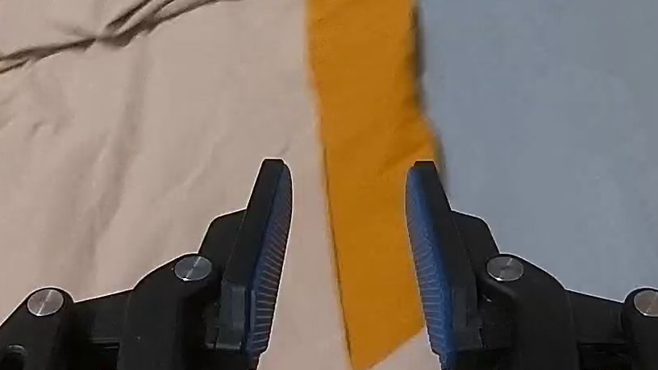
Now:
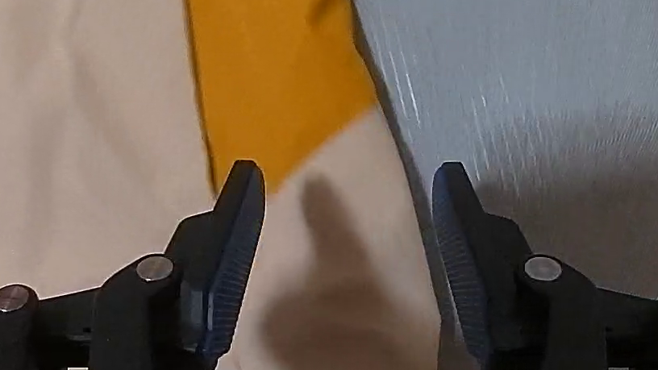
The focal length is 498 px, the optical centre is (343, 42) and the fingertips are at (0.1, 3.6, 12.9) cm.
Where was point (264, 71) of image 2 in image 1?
[388, 282]
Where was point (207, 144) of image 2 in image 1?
[345, 325]
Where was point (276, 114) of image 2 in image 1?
[392, 310]
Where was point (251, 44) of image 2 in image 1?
[379, 265]
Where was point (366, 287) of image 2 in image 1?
out of view
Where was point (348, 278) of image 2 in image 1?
out of view
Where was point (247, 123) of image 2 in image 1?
[373, 314]
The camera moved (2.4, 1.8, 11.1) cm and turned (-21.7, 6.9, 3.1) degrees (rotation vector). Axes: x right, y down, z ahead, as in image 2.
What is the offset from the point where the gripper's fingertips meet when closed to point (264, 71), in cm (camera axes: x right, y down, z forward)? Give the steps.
Same point in image 1: (388, 282)
Lens distortion: too large to triangulate
Estimated depth ≈ 16.9 cm
Right of the camera = (x - centre x) · depth / focal length = (264 - 343) · 16.9 / 498 = -2.7 cm
Down from the camera = (y - centre y) · depth / focal length = (71 - 42) · 16.9 / 498 = 1.0 cm
From the fingertips = (right, down, depth) - fingertips = (-2.7, 1.0, 16.9) - (0.1, 3.6, 12.9) = (-2.8, -2.6, 4.0) cm
Between the fingers? no
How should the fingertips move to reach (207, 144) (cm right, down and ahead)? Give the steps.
Same point in image 1: (345, 325)
Lens distortion: too large to triangulate
Estimated depth ≈ 17.3 cm
Right of the camera ≈ -4.9 cm
Down from the camera ≈ 3.7 cm
From the fingertips = (right, down, depth) - fingertips = (-4.9, 3.7, 17.3) - (0.1, 3.6, 12.9) = (-5.0, 0.1, 4.4) cm
Between the fingers? no
